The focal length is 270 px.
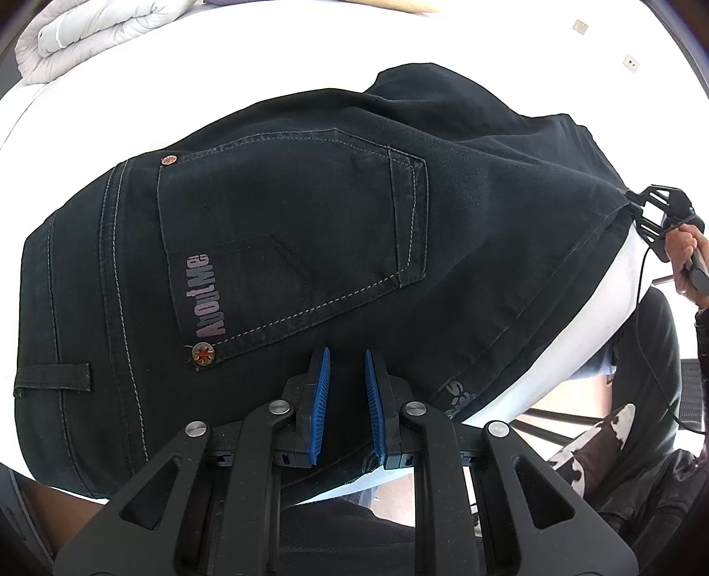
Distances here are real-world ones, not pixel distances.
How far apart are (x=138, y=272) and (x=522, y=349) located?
19.5 cm

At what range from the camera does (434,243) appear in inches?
5.13

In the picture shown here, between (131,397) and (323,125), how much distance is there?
17.4 cm

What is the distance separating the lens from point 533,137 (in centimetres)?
16.8

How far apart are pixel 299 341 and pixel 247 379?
2.9cm

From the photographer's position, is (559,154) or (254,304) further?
(559,154)

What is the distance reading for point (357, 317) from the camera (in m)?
0.12

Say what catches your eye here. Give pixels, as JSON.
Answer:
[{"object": "folded grey duvet", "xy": [89, 31]}, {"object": "white bed", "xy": [310, 53]}]

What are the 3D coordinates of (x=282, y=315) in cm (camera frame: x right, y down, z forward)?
(-3.0, 1.1, 11.7)

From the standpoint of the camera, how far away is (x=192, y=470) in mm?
48

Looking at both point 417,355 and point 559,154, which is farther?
point 559,154

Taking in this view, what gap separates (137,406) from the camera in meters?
0.09

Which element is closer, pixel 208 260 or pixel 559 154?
pixel 208 260

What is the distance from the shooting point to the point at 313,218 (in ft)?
0.40

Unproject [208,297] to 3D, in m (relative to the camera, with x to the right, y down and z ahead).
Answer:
(-0.062, 0.003, 0.108)

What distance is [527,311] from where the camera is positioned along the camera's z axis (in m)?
0.12

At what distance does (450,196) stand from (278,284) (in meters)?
0.10

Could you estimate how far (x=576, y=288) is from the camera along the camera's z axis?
0.410 ft
